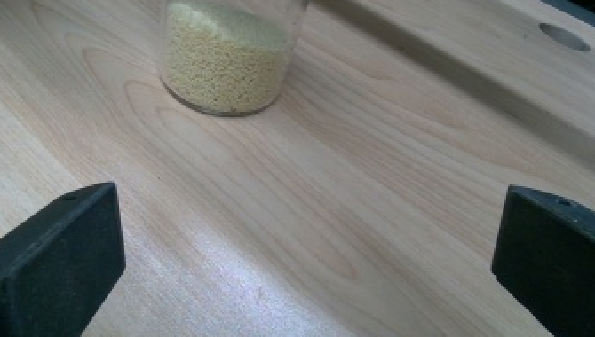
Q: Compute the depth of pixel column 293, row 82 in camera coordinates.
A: 19.9 centimeters
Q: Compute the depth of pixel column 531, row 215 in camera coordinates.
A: 7.5 centimeters
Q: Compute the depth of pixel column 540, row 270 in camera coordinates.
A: 7.5 centimeters
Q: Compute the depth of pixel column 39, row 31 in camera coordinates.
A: 17.1 centimeters
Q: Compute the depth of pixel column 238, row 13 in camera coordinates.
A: 13.6 centimeters
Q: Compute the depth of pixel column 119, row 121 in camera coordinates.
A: 14.8 centimeters
